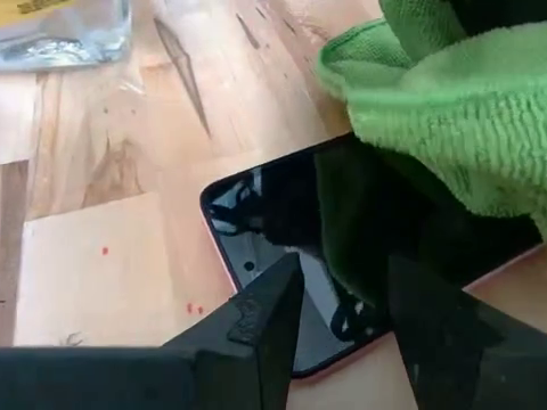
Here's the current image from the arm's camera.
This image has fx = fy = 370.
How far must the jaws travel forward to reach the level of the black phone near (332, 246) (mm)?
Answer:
11 millimetres.
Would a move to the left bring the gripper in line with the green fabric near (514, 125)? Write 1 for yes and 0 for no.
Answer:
0
